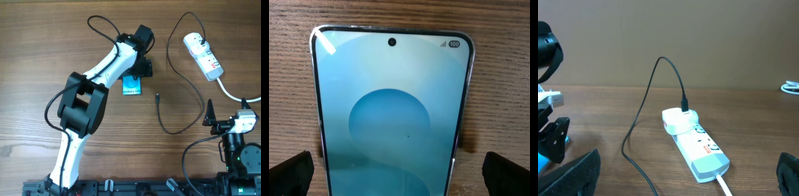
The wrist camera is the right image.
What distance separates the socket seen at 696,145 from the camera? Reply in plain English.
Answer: The socket seen at 696,145 sits about 344 millimetres away.
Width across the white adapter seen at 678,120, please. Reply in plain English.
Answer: Something like 65 millimetres.
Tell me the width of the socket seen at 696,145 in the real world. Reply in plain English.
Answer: I'd estimate 65 millimetres.
